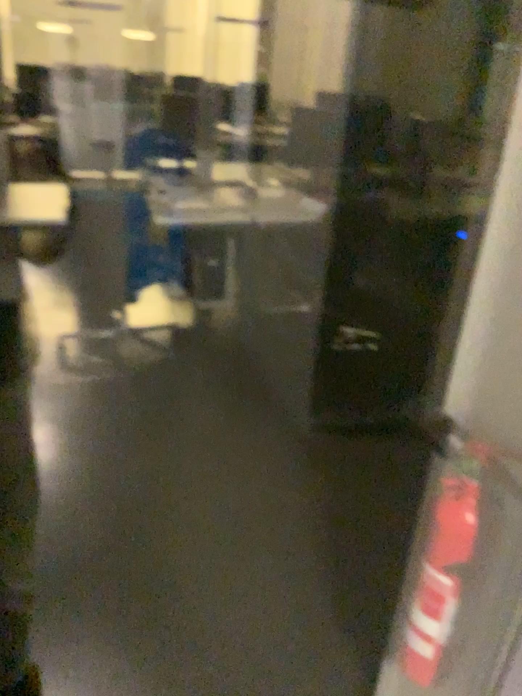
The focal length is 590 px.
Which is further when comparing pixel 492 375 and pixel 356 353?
pixel 356 353

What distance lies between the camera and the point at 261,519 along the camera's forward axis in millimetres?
2115

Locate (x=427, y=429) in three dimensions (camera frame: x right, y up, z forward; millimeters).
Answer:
(676, -361, 2408)

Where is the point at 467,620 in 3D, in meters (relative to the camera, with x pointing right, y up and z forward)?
(0.34, -0.46, 0.98)

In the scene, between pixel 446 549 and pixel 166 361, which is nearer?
pixel 446 549

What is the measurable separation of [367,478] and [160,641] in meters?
1.08

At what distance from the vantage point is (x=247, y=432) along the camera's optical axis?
2.64 metres

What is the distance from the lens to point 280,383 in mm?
3096

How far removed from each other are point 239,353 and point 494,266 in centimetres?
252

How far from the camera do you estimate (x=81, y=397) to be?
2.78m

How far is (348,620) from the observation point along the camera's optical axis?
1.74 metres

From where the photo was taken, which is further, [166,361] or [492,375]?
[166,361]

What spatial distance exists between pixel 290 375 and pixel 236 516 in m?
1.19

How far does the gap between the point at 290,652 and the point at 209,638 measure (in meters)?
0.23

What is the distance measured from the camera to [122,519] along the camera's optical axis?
2049 mm

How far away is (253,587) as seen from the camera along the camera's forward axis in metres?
1.82

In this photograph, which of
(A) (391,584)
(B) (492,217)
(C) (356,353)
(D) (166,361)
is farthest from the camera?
(C) (356,353)

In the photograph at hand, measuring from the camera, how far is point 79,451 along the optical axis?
2.41 metres

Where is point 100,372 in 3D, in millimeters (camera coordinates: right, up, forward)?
(-803, -162, 2996)

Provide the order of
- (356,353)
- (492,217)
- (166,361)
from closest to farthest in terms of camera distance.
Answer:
(492,217) < (166,361) < (356,353)

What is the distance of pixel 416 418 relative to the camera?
2812 millimetres

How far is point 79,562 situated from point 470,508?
1347mm

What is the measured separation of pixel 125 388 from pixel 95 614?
1313mm
